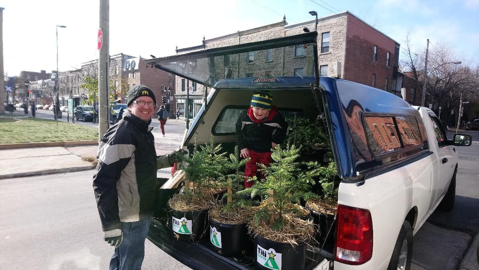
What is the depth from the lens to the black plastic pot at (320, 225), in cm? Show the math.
Edge pixels: (316, 210), (326, 248)
Physical span across the view ≈ 34.1 cm
Apparent span = √((326 − 316)² + (248 − 210)²) = 39 px
Focal length ≈ 270 px
Distance = focal length × physical span ÷ apparent span = 270 × 34.1 ÷ 39 = 236.1 cm
